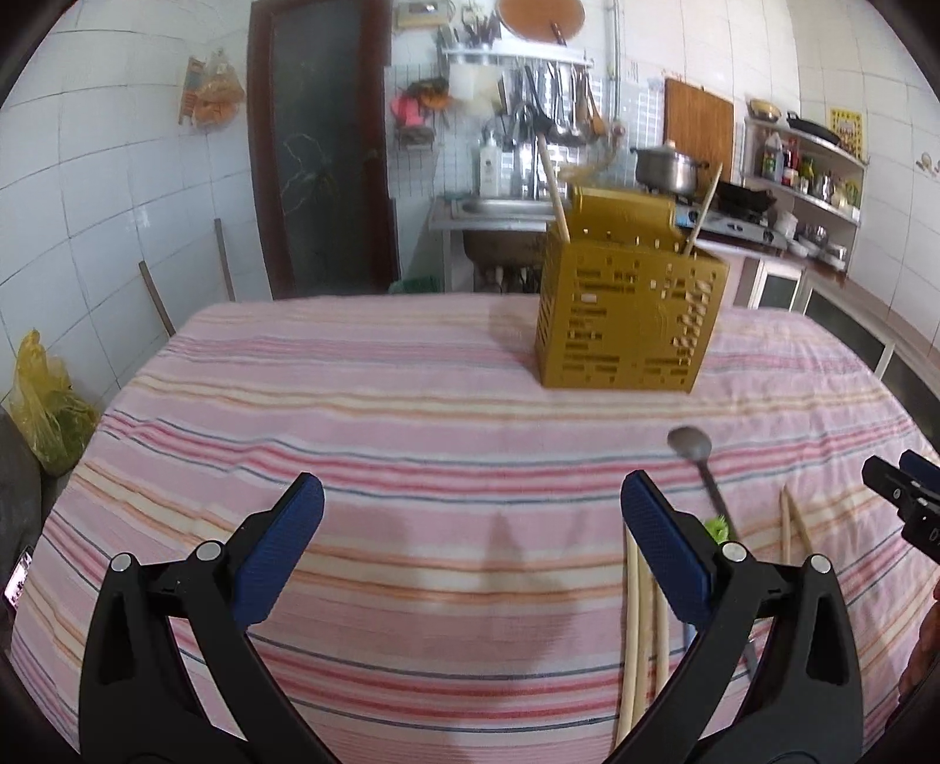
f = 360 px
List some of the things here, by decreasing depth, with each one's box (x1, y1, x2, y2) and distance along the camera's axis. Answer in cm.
white soap bottle: [479, 131, 502, 197]; 122.0 cm
wooden cutting board: [664, 79, 734, 196]; 113.6 cm
metal sink: [452, 197, 554, 223]; 112.1 cm
black frying pan: [716, 181, 776, 215]; 101.9 cm
metal cooking pot: [630, 142, 709, 198]; 97.4 cm
gas stove: [675, 203, 787, 250]; 97.1 cm
metal spoon: [667, 426, 758, 681]; 23.8 cm
green plastic object: [703, 517, 728, 544]; 16.8 cm
wooden chopstick: [654, 584, 670, 696]; 14.2 cm

